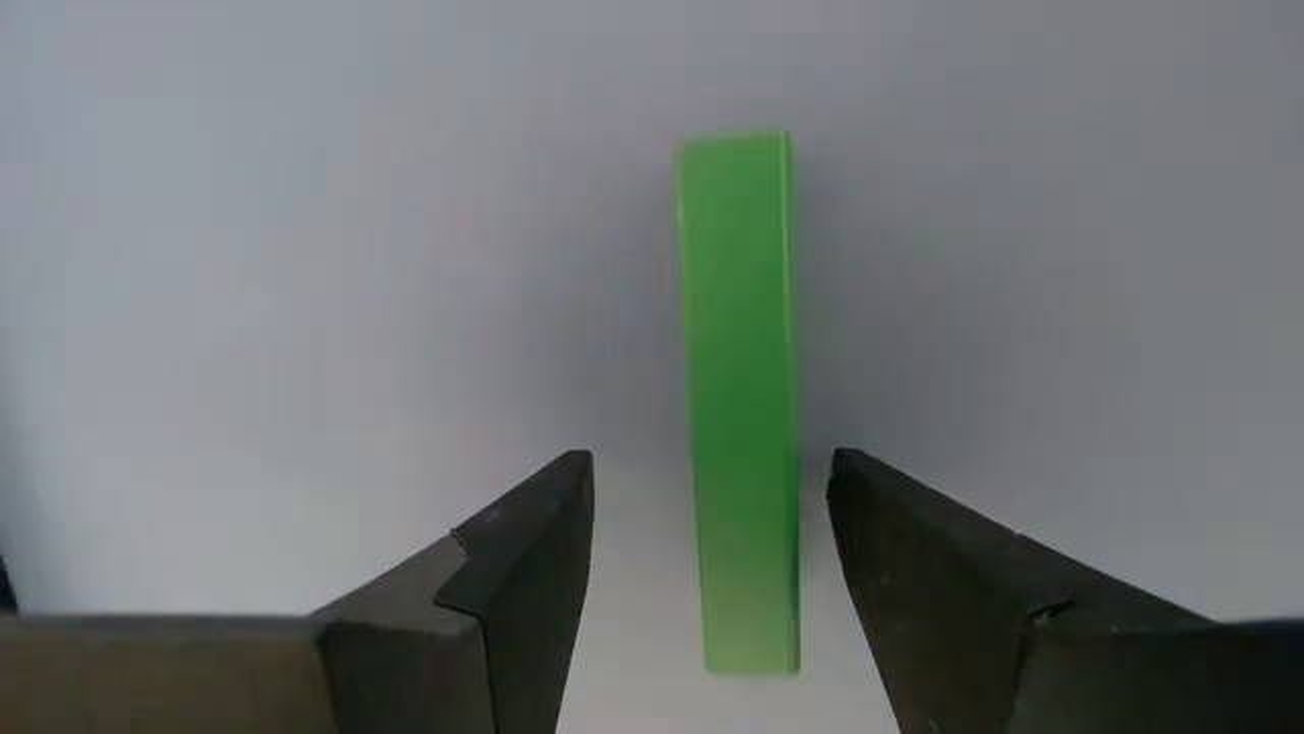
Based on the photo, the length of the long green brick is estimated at 8 cm.
